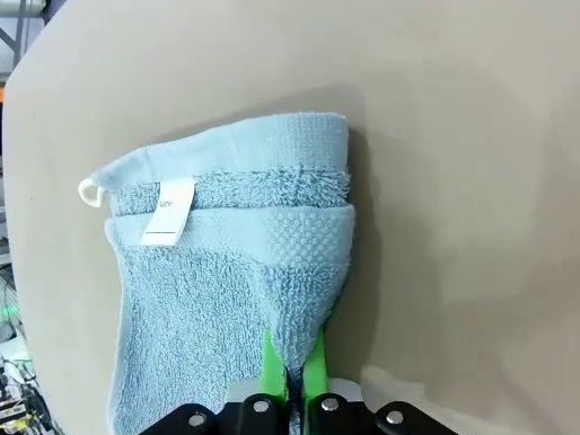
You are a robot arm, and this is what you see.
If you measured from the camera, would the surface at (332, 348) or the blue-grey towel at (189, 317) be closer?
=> surface at (332, 348)
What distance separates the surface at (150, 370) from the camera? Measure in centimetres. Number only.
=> 22.2
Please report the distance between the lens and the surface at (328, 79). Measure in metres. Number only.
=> 0.138
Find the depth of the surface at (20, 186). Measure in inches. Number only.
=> 18.8
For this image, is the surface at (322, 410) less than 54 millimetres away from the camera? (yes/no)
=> no
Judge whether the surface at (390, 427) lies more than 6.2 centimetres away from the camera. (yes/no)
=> yes
